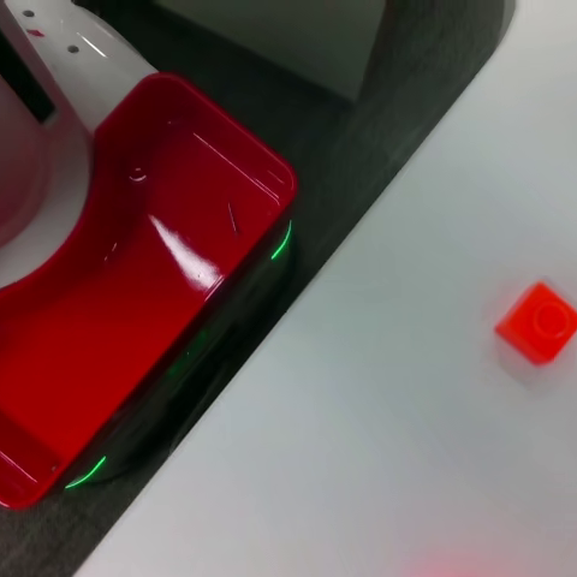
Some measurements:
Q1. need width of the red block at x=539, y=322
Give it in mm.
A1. 16 mm.

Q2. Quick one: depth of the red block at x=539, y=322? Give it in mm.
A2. 188 mm.

